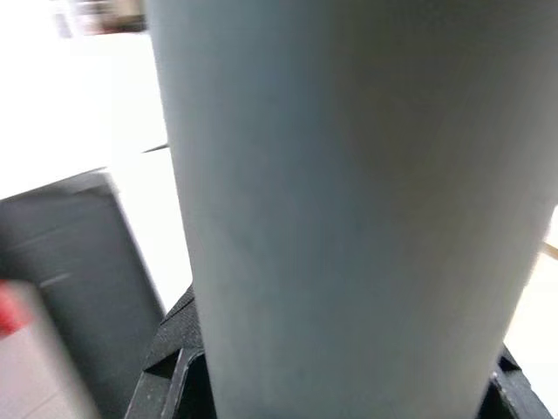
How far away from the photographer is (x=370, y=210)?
4.0 centimetres

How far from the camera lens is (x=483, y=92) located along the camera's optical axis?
0.037m

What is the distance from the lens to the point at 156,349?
2.64 inches

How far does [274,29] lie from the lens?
35mm

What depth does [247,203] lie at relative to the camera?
0.043 m

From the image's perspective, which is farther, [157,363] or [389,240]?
[157,363]

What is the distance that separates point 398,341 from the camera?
0.050m

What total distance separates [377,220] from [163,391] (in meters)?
0.048

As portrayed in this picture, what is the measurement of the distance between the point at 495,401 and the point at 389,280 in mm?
41

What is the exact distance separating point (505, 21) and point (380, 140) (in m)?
0.016

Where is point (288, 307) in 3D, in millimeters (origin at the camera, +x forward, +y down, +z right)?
(48, 14, 1)

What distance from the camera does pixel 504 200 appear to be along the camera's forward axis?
0.140 feet

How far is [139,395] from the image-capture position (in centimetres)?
6.0

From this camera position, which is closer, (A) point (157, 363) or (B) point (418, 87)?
(B) point (418, 87)

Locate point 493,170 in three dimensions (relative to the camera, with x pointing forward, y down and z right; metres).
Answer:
(0.040, -0.004, 0.024)

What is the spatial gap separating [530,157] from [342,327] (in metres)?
0.031

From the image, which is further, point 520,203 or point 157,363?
point 157,363

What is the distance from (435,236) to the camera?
4.2cm

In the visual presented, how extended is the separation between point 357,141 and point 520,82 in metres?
0.018

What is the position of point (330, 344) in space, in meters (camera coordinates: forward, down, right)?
(0.050, 0.020, 0.007)

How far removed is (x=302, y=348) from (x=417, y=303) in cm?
1.8
